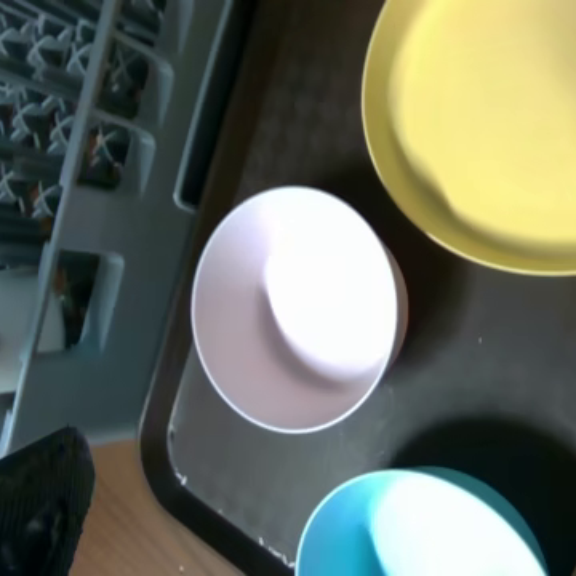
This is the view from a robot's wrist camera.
Q: Does the end effector need a leftward or rightward shift to align with the light blue dish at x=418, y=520?
[A] left
[B] right
A: B
Q: How far is the light blue dish in front of your fingers, counting only the gripper's forward direction?
[A] 12.1 cm
[B] 25.8 cm
[C] 117.6 cm
[D] 55.1 cm
A: A
Q: How much do the fingers need to go left or right to get in line with the small white cup?
[A] 2.6 cm left
[B] 2.6 cm right
A: A
Q: Looking down from my wrist, is the black tray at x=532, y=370 off to my left?
[A] No
[B] Yes
A: A
Q: The black tray: how far in front of the fingers, along the direction the hand points?
[A] 8.5 cm
[B] 34.0 cm
[C] 13.5 cm
[D] 21.4 cm
A: C
Q: How far does the arm still need to advance before the fingertips are even with the small white cup?
[A] 124.5 cm
[B] 37.4 cm
[C] 68.3 cm
[D] 20.5 cm
A: D
